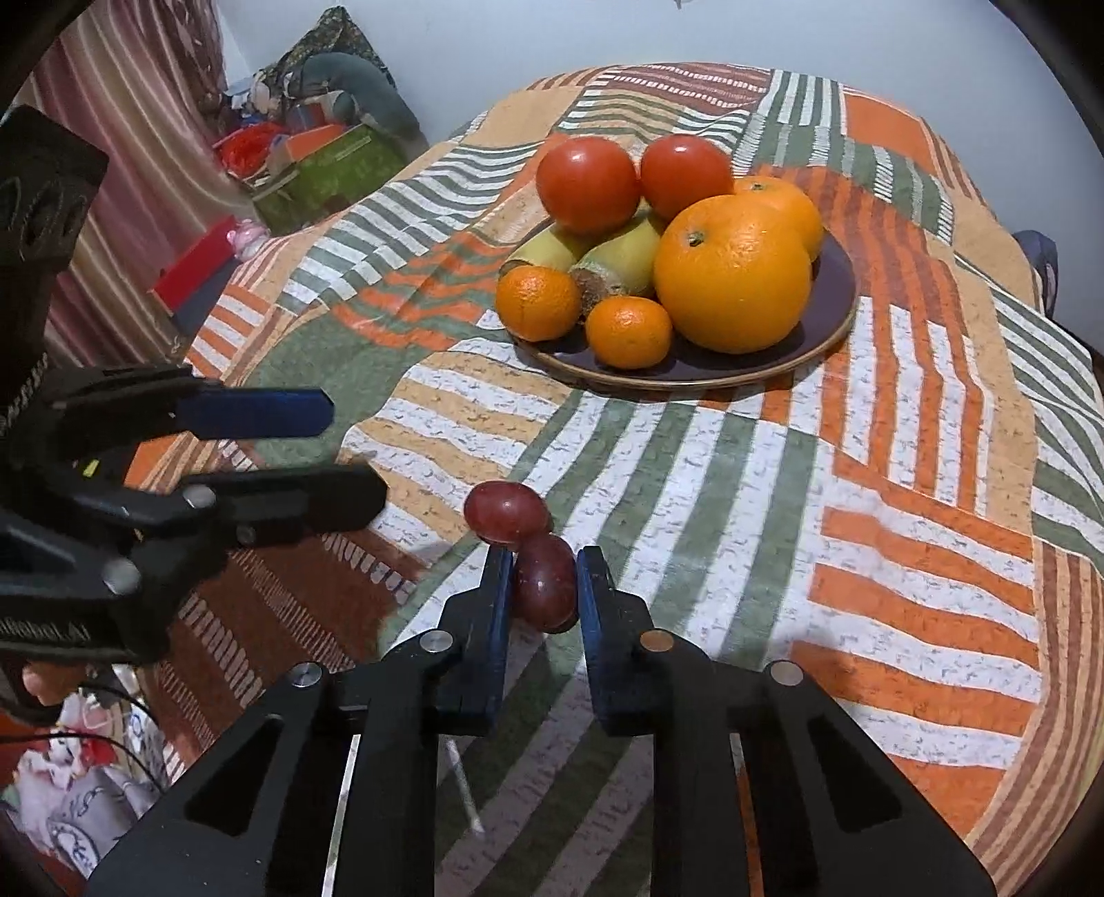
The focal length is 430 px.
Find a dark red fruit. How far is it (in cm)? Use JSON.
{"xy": [546, 599], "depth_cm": 11.0}
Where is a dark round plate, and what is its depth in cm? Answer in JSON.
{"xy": [826, 322], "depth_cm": 14.5}
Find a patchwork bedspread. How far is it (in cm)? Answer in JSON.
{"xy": [887, 515], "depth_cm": 11.0}
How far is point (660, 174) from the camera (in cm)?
15.3
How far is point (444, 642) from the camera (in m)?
0.076
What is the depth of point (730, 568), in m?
0.112
